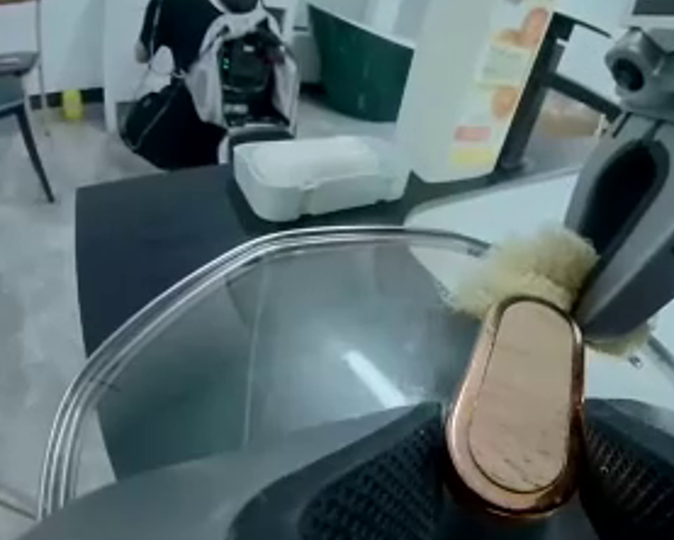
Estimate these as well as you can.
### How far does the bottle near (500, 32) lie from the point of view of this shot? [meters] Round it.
It's 0.23 m away.

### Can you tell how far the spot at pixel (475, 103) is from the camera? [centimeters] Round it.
Looks like 27 cm.

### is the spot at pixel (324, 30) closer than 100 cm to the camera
No.

